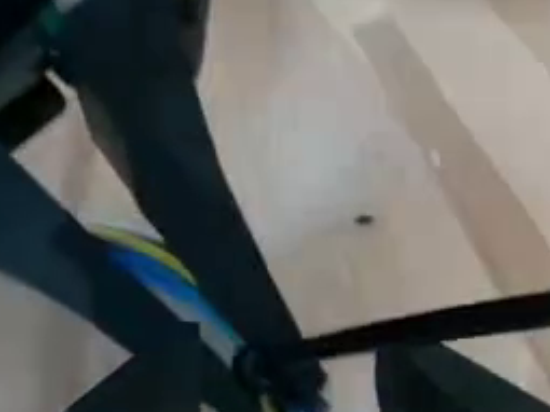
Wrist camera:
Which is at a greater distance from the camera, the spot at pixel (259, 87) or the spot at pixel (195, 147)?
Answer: That would be the spot at pixel (259, 87).
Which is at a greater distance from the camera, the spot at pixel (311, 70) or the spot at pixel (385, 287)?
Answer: That would be the spot at pixel (311, 70).
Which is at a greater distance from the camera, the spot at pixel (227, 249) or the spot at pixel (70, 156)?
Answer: That would be the spot at pixel (70, 156).
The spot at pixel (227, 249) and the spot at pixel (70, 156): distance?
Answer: approx 5 in
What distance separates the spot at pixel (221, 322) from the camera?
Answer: Maybe 5 in.
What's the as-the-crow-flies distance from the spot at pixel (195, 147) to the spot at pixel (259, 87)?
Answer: Close to 4 in.
